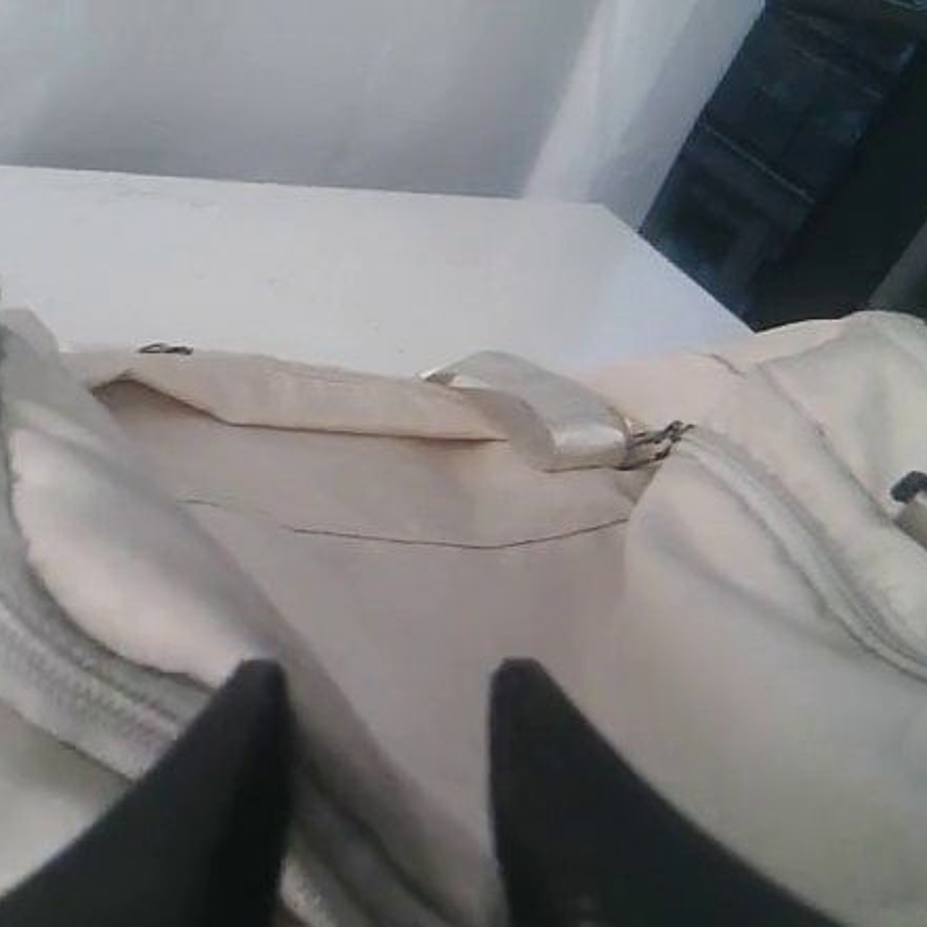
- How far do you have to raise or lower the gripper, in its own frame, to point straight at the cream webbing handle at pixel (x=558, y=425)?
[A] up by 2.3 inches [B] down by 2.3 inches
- B
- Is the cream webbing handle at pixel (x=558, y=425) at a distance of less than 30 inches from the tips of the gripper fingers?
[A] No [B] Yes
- B
